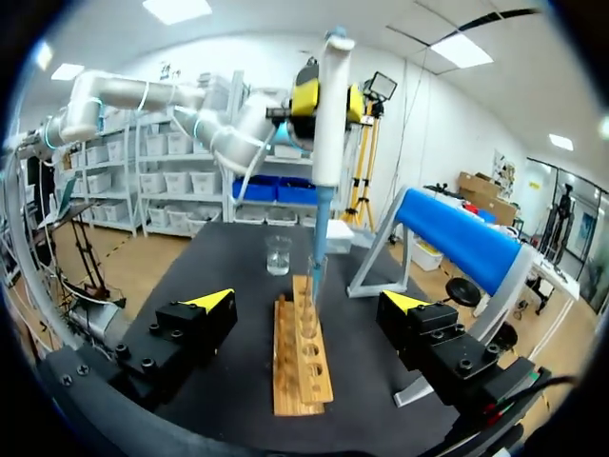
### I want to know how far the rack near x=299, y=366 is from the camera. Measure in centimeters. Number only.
19.7

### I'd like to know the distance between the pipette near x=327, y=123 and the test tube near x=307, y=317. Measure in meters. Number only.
0.214

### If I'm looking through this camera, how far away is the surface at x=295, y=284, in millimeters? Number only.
348

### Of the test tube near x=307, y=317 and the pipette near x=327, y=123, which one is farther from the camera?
test tube

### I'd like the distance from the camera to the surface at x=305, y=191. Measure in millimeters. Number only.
1846

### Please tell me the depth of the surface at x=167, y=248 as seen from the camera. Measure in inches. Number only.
69.8

